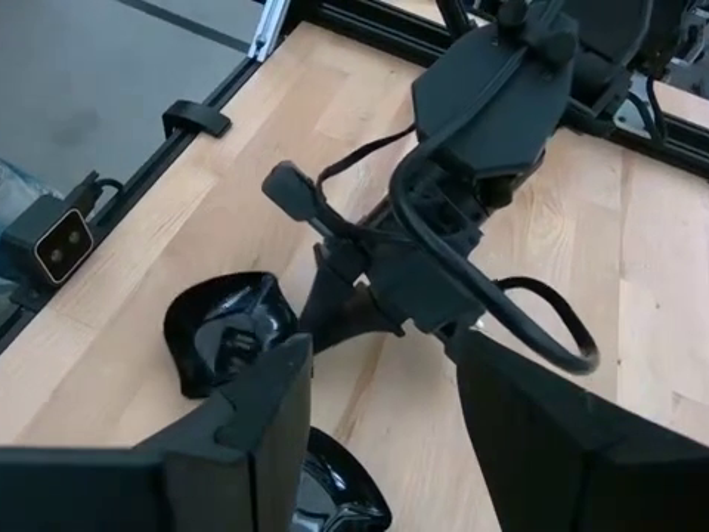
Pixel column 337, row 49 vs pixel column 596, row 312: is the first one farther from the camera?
Yes.
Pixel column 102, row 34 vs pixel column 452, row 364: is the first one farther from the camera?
Yes.
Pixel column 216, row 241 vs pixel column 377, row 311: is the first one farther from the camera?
Yes.
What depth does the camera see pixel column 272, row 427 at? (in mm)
66 mm.
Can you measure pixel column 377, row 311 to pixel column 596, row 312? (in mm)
240 mm.
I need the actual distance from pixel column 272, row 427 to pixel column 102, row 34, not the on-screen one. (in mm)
2217 mm.
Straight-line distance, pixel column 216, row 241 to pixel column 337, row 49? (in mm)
322 mm.
